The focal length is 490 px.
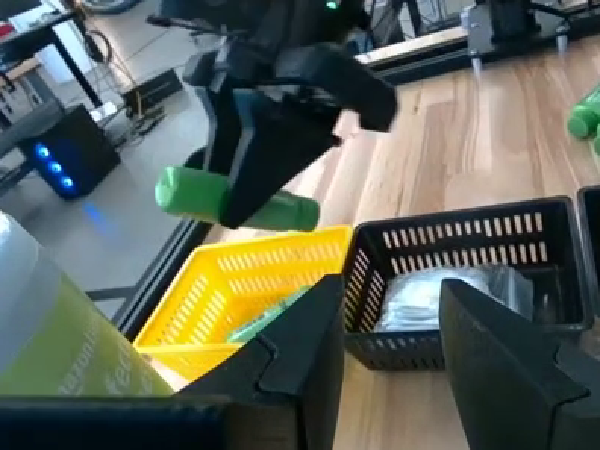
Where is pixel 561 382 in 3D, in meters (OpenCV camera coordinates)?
(0.033, 0.020, 0.059)

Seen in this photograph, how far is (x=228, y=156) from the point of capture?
30.0 centimetres

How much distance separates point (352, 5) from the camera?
26.7cm

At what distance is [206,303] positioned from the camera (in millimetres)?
428

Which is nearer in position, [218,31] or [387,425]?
[218,31]

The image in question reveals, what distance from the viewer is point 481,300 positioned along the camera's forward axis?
88mm

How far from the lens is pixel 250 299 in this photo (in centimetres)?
44.0

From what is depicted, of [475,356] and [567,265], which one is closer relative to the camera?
[475,356]

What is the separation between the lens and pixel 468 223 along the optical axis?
0.340 metres

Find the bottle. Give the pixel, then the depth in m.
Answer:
[175, 190], 0.263 m

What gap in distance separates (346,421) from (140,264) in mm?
2360

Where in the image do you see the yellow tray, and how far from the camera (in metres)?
[244, 287], 0.438 metres

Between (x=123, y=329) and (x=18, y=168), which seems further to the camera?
(x=18, y=168)

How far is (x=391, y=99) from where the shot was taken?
224mm

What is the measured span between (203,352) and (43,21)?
418.3cm

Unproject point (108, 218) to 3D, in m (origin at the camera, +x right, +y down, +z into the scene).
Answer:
(-1.155, -0.037, 3.117)

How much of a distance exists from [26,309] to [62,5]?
447.5cm

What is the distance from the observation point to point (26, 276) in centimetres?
18.4

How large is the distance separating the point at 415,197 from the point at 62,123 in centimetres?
361.7
